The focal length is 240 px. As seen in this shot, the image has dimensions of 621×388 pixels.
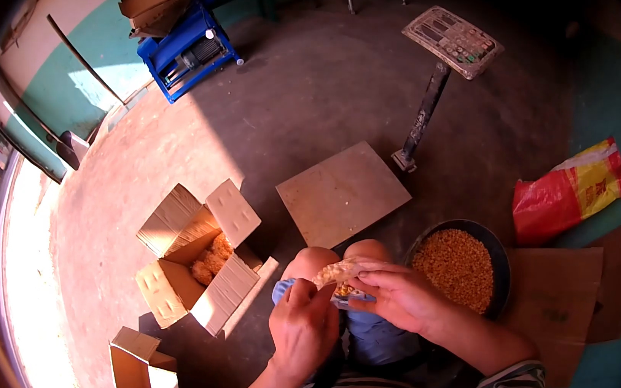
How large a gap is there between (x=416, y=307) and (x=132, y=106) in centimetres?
247.4

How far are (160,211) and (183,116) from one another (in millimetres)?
973

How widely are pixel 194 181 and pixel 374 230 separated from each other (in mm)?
894

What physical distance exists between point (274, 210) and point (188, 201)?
36.8cm

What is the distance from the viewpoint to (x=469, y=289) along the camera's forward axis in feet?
1.724

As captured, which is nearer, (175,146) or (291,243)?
(291,243)

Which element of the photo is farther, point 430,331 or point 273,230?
point 273,230

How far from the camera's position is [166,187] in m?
1.128

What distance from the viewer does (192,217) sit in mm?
749

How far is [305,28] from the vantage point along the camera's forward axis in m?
1.747

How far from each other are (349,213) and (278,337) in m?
0.605

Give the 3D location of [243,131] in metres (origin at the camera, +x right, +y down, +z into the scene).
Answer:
(-0.364, -0.337, 1.200)

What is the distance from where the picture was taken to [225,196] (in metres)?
0.756

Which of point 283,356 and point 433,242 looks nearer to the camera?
point 283,356

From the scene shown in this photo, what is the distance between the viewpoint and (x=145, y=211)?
1083 mm

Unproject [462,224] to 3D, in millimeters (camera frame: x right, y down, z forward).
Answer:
(415, 85, 543)

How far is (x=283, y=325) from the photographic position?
248mm

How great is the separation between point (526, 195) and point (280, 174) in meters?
1.208

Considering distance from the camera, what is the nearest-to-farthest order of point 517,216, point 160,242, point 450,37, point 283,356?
point 283,356 → point 450,37 → point 160,242 → point 517,216

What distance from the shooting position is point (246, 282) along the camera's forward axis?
0.611 metres

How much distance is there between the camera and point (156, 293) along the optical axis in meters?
0.614

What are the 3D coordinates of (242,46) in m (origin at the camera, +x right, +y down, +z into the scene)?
(-0.621, -1.307, 1.729)

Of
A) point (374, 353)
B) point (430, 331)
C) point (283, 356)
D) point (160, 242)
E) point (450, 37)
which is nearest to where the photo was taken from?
point (430, 331)
